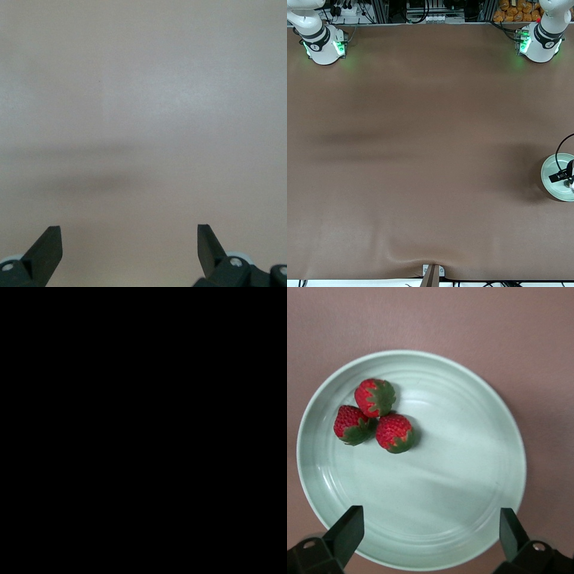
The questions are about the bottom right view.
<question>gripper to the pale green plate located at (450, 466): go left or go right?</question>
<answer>My answer: right.</answer>
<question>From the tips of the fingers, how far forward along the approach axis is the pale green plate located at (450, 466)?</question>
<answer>It's 5.3 centimeters.</answer>
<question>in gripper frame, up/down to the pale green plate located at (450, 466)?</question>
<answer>Jog 2.7 centimeters up.</answer>
